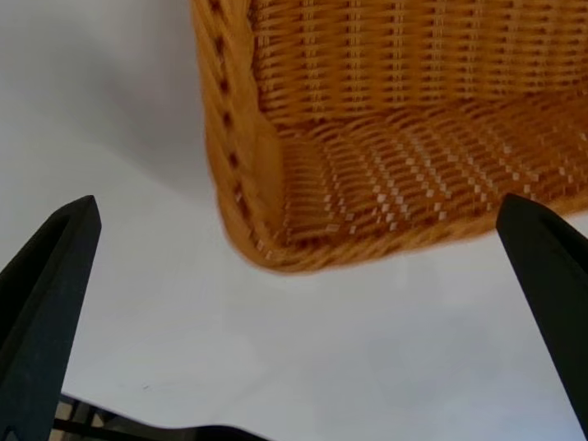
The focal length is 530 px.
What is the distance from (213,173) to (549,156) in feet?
0.572

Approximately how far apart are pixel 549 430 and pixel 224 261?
0.392 m

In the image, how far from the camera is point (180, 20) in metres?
0.252

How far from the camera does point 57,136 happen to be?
25.6cm

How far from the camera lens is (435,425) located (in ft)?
1.484

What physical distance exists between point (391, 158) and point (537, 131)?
84 mm

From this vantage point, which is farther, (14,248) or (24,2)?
(14,248)

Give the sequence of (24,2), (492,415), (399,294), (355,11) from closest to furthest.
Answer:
(24,2) < (355,11) < (399,294) < (492,415)

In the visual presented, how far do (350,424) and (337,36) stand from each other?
296 millimetres

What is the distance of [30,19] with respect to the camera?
23.1cm

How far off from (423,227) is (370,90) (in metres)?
0.084

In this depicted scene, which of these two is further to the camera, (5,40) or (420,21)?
(420,21)

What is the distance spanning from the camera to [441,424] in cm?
45.5

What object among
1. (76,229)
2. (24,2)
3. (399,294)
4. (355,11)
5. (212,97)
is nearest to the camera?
(76,229)

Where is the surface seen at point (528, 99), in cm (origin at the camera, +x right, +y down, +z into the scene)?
(13.0, -6.8, 30.4)

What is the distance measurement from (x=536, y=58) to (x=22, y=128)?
27.0cm

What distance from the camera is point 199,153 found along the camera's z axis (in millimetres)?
284

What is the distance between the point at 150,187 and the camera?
0.927 feet

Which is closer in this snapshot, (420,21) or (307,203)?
(307,203)

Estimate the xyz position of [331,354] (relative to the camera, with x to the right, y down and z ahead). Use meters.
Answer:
(0.026, 0.096, 0.378)

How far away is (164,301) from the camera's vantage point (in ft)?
1.036

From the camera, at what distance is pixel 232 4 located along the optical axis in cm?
16.9

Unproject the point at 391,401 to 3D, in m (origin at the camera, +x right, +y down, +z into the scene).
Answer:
(0.077, 0.143, 0.420)
